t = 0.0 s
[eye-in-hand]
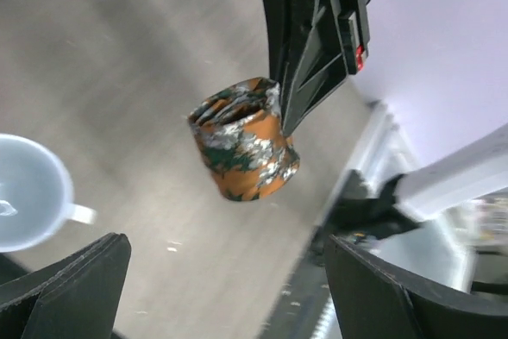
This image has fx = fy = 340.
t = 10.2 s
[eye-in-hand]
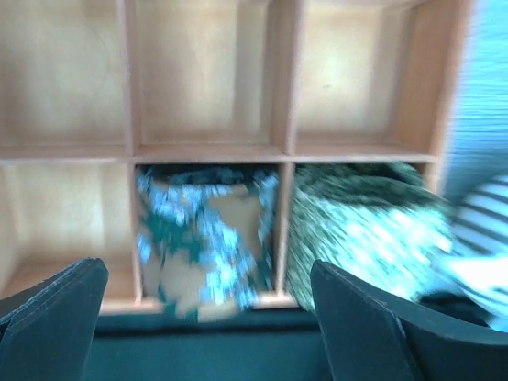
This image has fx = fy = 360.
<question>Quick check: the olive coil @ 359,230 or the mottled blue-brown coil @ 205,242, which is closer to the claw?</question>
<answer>The mottled blue-brown coil.</answer>
